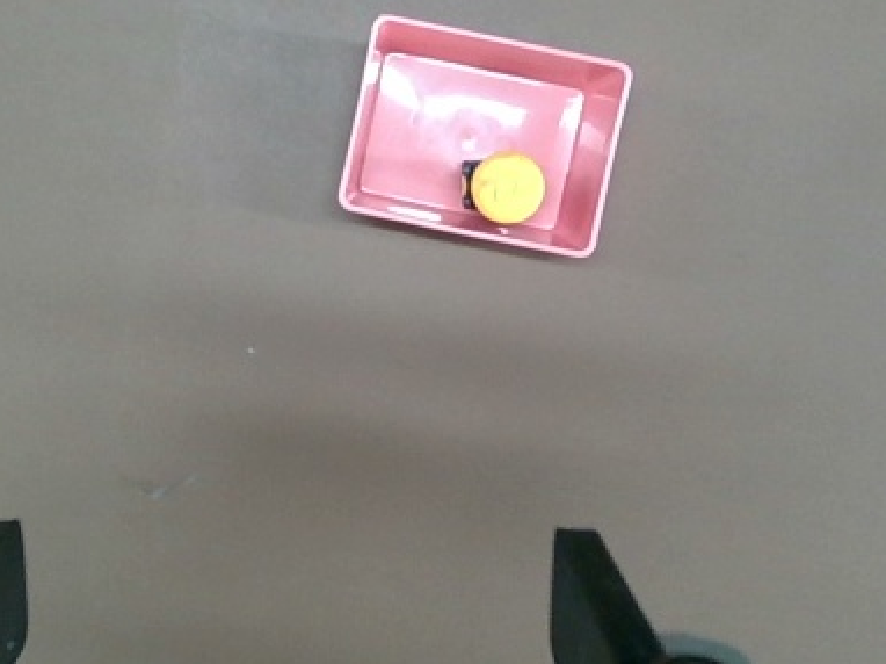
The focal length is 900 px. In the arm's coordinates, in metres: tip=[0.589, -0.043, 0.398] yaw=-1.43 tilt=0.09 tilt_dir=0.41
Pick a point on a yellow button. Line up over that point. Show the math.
Yellow button: at (506, 184)
Spot straight below the gripper: (349, 300)
Error right in the image ~ 0.088 m
Error up in the image ~ 0.070 m
Image right, in the arm's axes = (cos(yaw), sin(yaw)) = (cos(-1.43), sin(-1.43)) = (0.140, -0.990)
Image up, in the arm's axes = (-sin(yaw), cos(yaw)) = (0.990, 0.140)
Move = error right * image right + error up * image up = 0.088 * (0.140, -0.990) + 0.070 * (0.990, 0.140) = (0.082, -0.077) m
New position = tip + move = (0.589, -0.043) + (0.082, -0.077) = (0.671, -0.120) m
Distance to move = sqrt(0.082**2 + (-0.077)**2) = 0.112 m
Already lined up (within 0.02 m)? 0.112 >= 0.02, so no
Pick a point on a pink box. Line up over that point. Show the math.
Pink box: at (451, 94)
Spot straight below the gripper: (349, 300)
Error right in the image ~ 0.066 m
Error up in the image ~ 0.128 m
Image right, in the arm's axes = (cos(yaw), sin(yaw)) = (cos(-1.43), sin(-1.43)) = (0.140, -0.990)
Image up, in the arm's axes = (-sin(yaw), cos(yaw)) = (0.990, 0.140)
Move = error right * image right + error up * image up = 0.066 * (0.140, -0.990) + 0.128 * (0.990, 0.140) = (0.136, -0.047) m
New position = tip + move = (0.589, -0.043) + (0.136, -0.047) = (0.725, -0.090) m
Distance to move = sqrt(0.136**2 + (-0.047)**2) = 0.144 m
Already lined up (within 0.02 m)? 0.144 >= 0.02, so no
